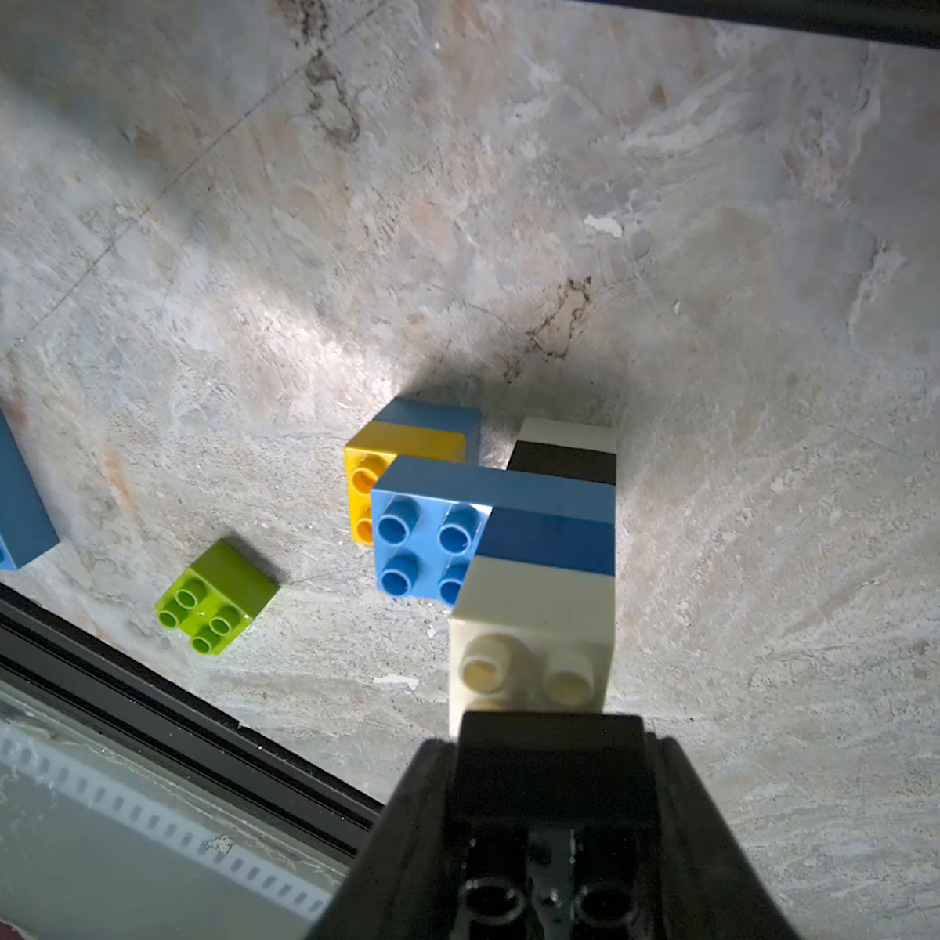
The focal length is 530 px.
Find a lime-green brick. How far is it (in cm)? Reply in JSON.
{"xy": [222, 592], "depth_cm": 21.5}
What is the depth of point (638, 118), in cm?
14.7
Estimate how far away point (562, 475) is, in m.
0.151
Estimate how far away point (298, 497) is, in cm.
21.5
